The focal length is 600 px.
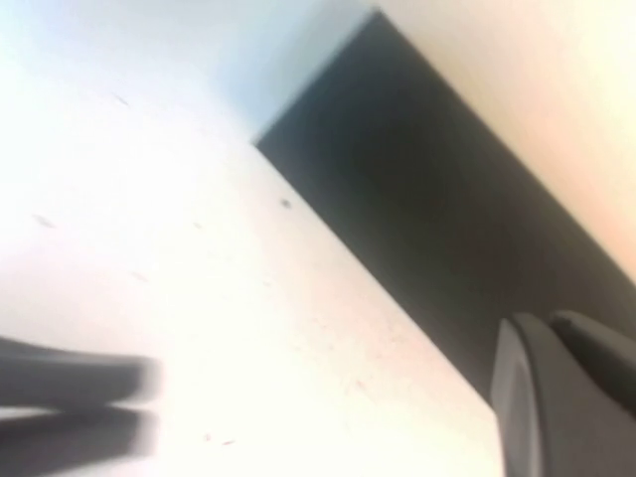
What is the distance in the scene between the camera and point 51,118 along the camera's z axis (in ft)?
1.01

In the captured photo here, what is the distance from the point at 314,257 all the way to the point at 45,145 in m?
0.15

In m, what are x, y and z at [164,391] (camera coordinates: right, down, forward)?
(-0.079, 0.072, 0.314)

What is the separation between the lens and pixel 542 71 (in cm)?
24.3

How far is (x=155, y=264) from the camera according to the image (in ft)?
1.00

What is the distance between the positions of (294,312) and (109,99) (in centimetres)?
13.8

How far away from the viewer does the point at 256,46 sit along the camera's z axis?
26.8 cm

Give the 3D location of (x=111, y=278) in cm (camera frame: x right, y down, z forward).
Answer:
(-10.6, 1.4, 31.3)

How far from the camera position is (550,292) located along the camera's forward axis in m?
0.25

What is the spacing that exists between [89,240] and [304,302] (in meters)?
0.12

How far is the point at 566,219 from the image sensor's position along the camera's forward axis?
0.24 m

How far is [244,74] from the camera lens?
27.2 cm

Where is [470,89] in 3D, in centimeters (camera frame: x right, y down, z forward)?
(6.4, -6.7, 25.2)

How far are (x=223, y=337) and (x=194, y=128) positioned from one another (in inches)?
4.04

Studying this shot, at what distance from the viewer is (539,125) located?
246mm

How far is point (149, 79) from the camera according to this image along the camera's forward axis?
0.29 m

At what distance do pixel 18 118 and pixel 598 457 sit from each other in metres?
0.32

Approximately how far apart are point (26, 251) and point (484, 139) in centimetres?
24.3
